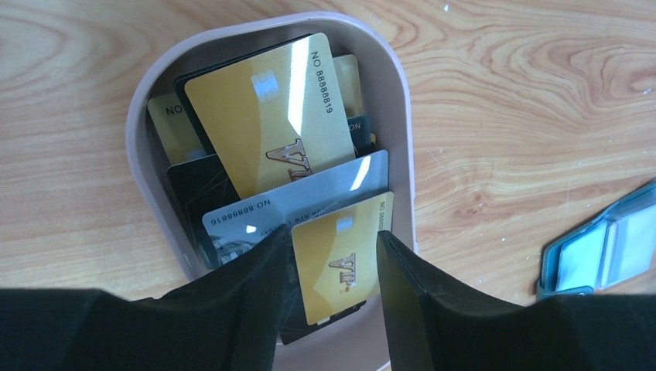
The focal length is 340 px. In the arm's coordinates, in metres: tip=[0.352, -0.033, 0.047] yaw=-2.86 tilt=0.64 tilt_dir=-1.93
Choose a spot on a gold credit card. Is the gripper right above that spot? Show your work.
Gold credit card: at (340, 267)
Spot straight below the gripper: (326, 223)
Error right in the image: about 0.011 m
Error up in the image: about -0.031 m
Image right, in the arm's axes = (cos(yaw), sin(yaw)) = (cos(-2.86), sin(-2.86)) = (-0.961, -0.278)
Image up, in the arm's axes = (-sin(yaw), cos(yaw)) = (0.278, -0.961)
Move = error right * image right + error up * image up = 0.011 * (-0.961, -0.278) + (-0.031) * (0.278, -0.961) = (-0.019, 0.027) m
Goal = tip + move = (0.352, -0.033) + (-0.019, 0.027) = (0.333, -0.006) m
Distance to move = sqrt((-0.019)^2 + 0.027^2) = 0.033 m
Lined up (within 0.02 m)? 0.033 >= 0.02, so no
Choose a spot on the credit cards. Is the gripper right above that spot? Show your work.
Credit cards: at (263, 124)
Spot straight below the gripper: (326, 223)
Error right in the image: about -0.027 m
Error up in the image: about 0.047 m
Image right, in the arm's axes = (cos(yaw), sin(yaw)) = (cos(-2.86), sin(-2.86)) = (-0.961, -0.278)
Image up, in the arm's axes = (-sin(yaw), cos(yaw)) = (0.278, -0.961)
Move = error right * image right + error up * image up = -0.027 * (-0.961, -0.278) + 0.047 * (0.278, -0.961) = (0.039, -0.038) m
Goal = tip + move = (0.352, -0.033) + (0.039, -0.038) = (0.391, -0.071) m
Distance to move = sqrt(0.039^2 + (-0.038)^2) = 0.054 m
Lined up (within 0.02 m)? 0.054 >= 0.02, so no
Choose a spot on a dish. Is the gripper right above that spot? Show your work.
Dish: at (404, 155)
Spot straight below the gripper: (326, 223)
Error right in the image: about 0.030 m
Error up in the image: about 0.033 m
Image right, in the arm's axes = (cos(yaw), sin(yaw)) = (cos(-2.86), sin(-2.86)) = (-0.961, -0.278)
Image up, in the arm's axes = (-sin(yaw), cos(yaw)) = (0.278, -0.961)
Move = error right * image right + error up * image up = 0.030 * (-0.961, -0.278) + 0.033 * (0.278, -0.961) = (-0.020, -0.040) m
Goal = tip + move = (0.352, -0.033) + (-0.020, -0.040) = (0.332, -0.073) m
Distance to move = sqrt((-0.020)^2 + (-0.040)^2) = 0.045 m
Lined up (within 0.02 m)? 0.045 >= 0.02, so no
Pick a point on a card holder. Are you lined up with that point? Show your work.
Card holder: at (611, 248)
Spot straight below the gripper: (326, 223)
Error right in the image: about 0.311 m
Error up in the image: about -0.096 m
Image right, in the arm's axes = (cos(yaw), sin(yaw)) = (cos(-2.86), sin(-2.86)) = (-0.961, -0.278)
Image up, in the arm's axes = (-sin(yaw), cos(yaw)) = (0.278, -0.961)
Move = error right * image right + error up * image up = 0.311 * (-0.961, -0.278) + (-0.096) * (0.278, -0.961) = (-0.326, 0.006) m
Goal = tip + move = (0.352, -0.033) + (-0.326, 0.006) = (0.026, -0.027) m
Distance to move = sqrt((-0.326)^2 + 0.006^2) = 0.326 m
Lined up (within 0.02 m)? 0.326 >= 0.02, so no
